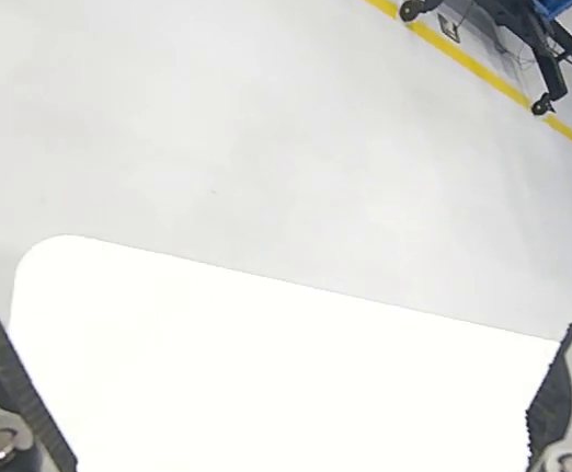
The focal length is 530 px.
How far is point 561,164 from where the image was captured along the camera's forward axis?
260.5cm

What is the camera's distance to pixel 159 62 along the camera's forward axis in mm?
1249

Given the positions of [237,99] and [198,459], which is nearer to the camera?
[198,459]

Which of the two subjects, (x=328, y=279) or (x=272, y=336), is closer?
(x=272, y=336)

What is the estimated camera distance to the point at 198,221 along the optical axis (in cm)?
113.7

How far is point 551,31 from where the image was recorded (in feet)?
9.86

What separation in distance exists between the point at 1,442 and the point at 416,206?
166.1 cm

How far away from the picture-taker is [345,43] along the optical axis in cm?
179.2

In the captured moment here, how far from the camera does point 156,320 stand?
0.963 feet

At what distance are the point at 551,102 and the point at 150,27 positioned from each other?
6.871 ft

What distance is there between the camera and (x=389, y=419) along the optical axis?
373mm

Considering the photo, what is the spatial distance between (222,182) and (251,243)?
15.4 cm

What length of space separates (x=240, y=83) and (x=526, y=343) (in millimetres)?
1052

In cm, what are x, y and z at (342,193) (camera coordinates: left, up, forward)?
(-15.5, 11.6, 146.9)

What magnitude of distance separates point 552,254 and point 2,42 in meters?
2.05

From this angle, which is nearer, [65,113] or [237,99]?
[65,113]

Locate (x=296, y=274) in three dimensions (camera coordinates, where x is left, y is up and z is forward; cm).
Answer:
(-2.5, -9.1, 124.3)

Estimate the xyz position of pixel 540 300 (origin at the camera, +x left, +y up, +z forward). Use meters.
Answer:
(-0.970, -0.242, 1.948)

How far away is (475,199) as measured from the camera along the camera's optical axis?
1.92 m

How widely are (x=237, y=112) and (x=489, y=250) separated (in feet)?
3.42

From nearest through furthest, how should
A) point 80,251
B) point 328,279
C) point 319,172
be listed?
point 80,251
point 328,279
point 319,172

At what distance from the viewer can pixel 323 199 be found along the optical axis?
4.616 ft

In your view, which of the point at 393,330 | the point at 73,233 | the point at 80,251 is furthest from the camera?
the point at 73,233
